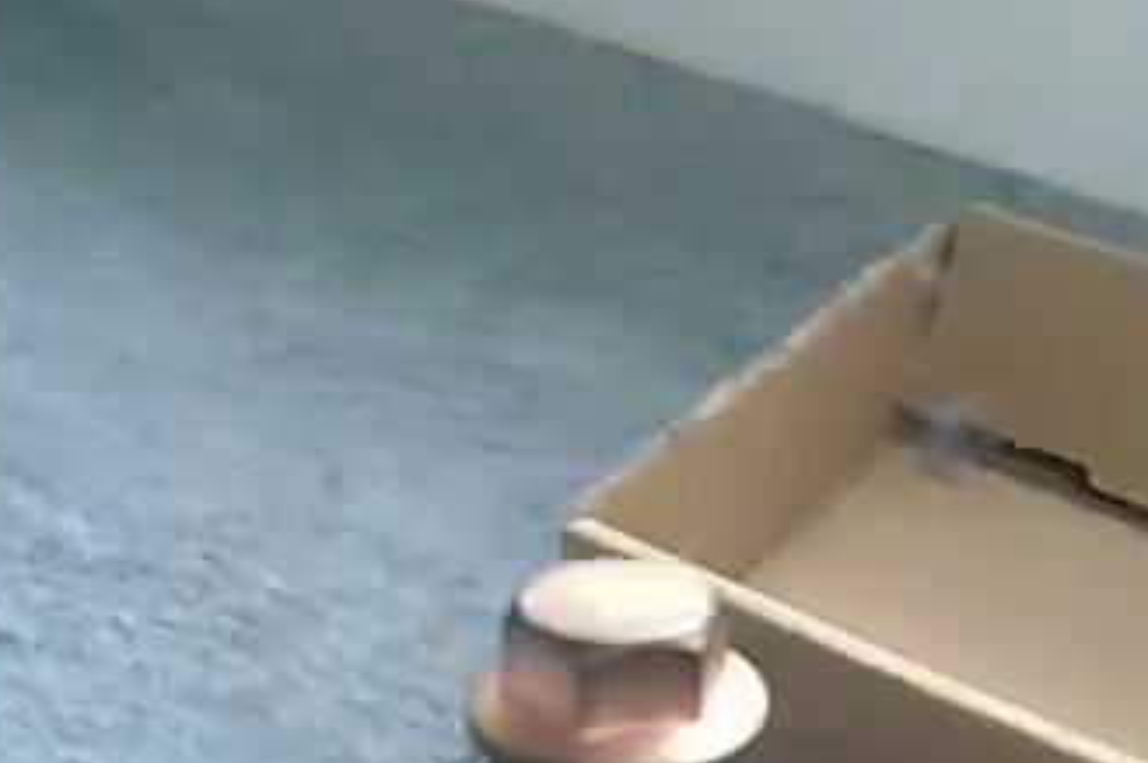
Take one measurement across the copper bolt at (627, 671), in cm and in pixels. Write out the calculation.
True span ≈ 1.9 cm
Edge pixels: (506, 637), (765, 710)
Apparent span = √((765 - 506)² + (710 - 637)²) = 269 px
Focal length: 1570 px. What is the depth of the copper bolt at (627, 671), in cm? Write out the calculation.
Distance from the camera = focal length × true span / apparent span = 1570 × 1.9 / 269 = 11.1 cm
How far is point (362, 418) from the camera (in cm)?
37.4
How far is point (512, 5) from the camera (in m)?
0.596
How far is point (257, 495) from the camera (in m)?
0.347
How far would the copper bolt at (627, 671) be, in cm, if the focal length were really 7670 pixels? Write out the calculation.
Distance from the camera = focal length × true span / apparent span = 7670 × 1.9 / 269 = 54.2 cm
